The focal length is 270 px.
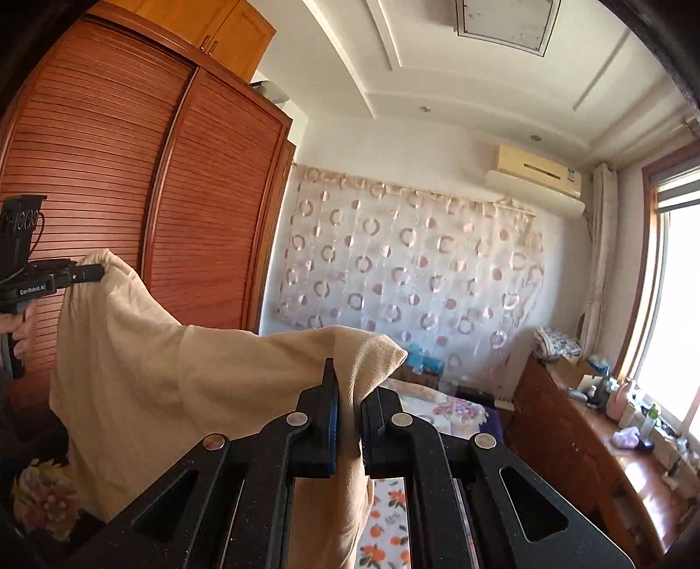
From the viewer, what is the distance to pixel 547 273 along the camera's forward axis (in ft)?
5.740

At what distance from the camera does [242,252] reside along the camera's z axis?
4.667 ft

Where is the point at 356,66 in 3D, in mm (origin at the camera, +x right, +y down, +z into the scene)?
(58, -1718, 1478)

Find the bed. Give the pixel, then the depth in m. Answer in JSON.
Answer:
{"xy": [394, 525], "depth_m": 0.400}

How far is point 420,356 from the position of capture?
84.29 inches

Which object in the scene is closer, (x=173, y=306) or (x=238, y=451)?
(x=238, y=451)

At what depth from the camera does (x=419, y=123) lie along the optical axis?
1967 millimetres

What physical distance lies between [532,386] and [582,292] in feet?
2.939

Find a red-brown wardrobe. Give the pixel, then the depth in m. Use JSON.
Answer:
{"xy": [131, 197], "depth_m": 0.724}

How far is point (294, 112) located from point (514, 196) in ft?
6.683

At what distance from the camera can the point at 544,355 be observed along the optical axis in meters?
1.568

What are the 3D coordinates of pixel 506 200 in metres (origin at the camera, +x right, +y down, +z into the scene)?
(1.239, -0.790, 1.804)

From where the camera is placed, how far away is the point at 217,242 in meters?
1.227

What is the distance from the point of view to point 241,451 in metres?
0.064

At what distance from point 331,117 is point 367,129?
413 mm

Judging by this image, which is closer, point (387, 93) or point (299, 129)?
point (387, 93)

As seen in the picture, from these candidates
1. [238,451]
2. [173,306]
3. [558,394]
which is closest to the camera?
[238,451]

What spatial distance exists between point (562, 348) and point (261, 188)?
2203 millimetres

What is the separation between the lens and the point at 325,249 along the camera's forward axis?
236.4 centimetres

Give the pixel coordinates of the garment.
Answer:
(145, 377)
